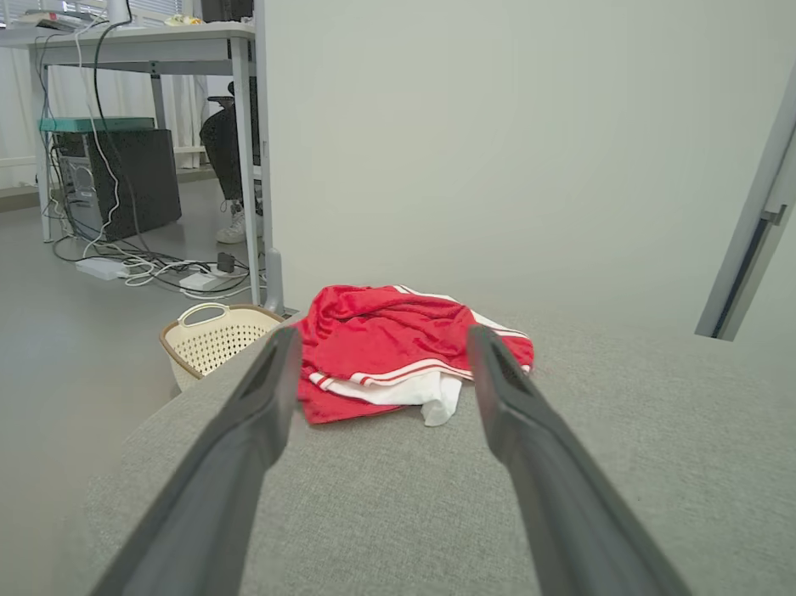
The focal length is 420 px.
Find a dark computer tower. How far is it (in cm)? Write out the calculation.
Pixel: (138, 149)
Endpoints: (63, 189), (175, 176)
Size in pixels = √((175 − 63)² + (189 − 176)²) = 113 px
Actual size ≈ 50.0 cm
Depth = focal length × actual size / size in pixels = 420 × 50.0 / 113 = 185.8 cm
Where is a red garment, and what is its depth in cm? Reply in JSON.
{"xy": [383, 334], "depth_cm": 37.6}
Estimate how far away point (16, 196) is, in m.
2.19
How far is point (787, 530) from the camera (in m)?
0.23
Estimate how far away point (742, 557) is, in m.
0.22
